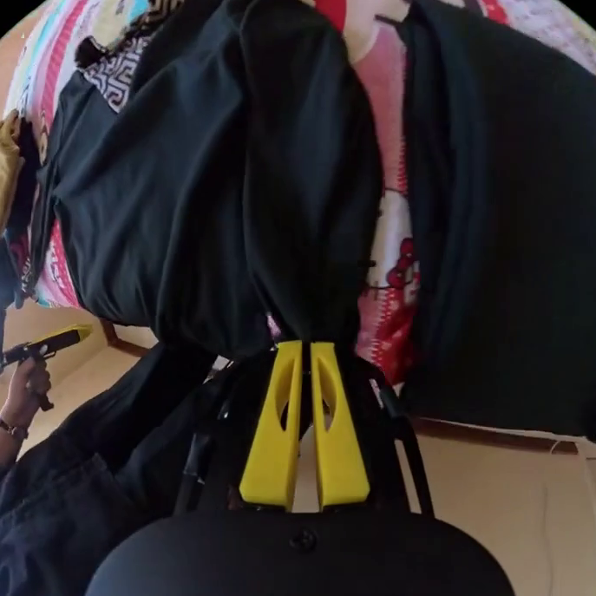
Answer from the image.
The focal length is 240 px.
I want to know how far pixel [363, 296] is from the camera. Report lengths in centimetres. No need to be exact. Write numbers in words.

twenty centimetres

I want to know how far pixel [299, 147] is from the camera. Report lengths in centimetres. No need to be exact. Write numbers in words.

seventeen centimetres

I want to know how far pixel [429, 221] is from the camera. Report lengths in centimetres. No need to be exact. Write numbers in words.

sixteen centimetres

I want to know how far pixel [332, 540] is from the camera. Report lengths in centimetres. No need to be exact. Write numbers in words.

three centimetres

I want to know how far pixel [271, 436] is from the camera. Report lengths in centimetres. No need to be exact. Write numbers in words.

seven centimetres

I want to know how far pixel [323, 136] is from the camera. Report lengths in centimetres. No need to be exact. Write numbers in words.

sixteen centimetres

